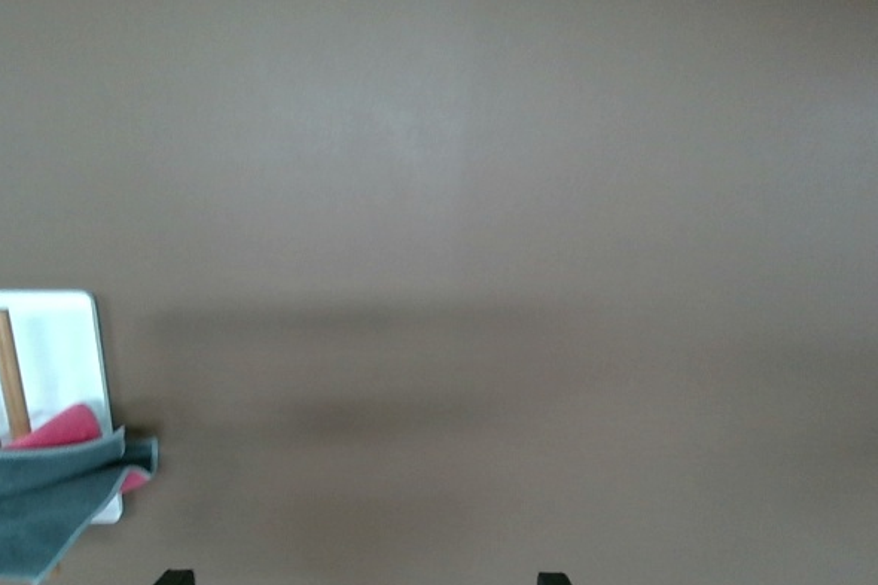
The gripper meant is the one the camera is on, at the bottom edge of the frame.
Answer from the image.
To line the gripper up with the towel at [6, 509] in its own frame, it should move 0.319 meters left and 0.084 meters down.
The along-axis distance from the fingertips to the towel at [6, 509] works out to 0.298 meters.
